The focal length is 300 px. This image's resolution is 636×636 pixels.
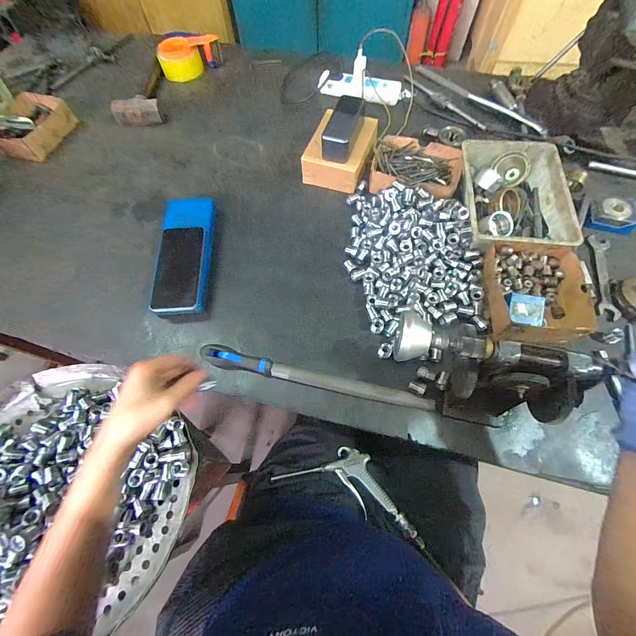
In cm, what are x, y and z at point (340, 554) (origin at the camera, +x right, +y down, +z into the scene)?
(3.2, 33.8, 43.2)

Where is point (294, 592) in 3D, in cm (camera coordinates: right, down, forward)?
(-3.0, 35.8, 39.4)

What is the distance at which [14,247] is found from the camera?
0.716 metres

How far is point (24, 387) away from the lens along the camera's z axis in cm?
50.2

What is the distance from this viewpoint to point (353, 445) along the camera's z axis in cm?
54.6

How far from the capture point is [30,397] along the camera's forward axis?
50.2 cm

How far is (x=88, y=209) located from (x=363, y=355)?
2.093 ft

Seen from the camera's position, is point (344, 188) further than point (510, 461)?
Yes

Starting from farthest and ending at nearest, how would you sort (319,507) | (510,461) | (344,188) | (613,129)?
1. (613,129)
2. (344,188)
3. (319,507)
4. (510,461)

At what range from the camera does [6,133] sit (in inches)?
26.95

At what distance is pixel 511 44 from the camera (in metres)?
1.574

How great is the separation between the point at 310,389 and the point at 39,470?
0.411 metres

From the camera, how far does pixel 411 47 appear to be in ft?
5.954

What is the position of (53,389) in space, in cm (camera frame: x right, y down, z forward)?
(-44.7, 12.1, 51.0)

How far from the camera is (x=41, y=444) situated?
0.456 metres

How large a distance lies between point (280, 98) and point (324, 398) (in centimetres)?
79.0

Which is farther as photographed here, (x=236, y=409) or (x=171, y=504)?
(x=236, y=409)

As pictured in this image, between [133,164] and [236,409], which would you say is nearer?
[133,164]

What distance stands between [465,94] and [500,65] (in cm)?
134.2

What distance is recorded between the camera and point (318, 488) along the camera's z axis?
1.629ft

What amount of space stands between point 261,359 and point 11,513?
1.261 feet

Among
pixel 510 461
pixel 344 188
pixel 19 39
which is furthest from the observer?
pixel 19 39

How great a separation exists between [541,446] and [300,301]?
0.420m
